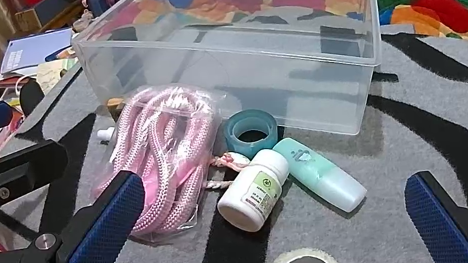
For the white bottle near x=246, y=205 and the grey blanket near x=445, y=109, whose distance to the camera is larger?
the grey blanket
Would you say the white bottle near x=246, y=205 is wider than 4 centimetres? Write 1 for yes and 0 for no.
0
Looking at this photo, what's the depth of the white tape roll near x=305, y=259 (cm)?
14.2 centimetres
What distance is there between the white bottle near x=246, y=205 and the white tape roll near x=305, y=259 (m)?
0.044 metres
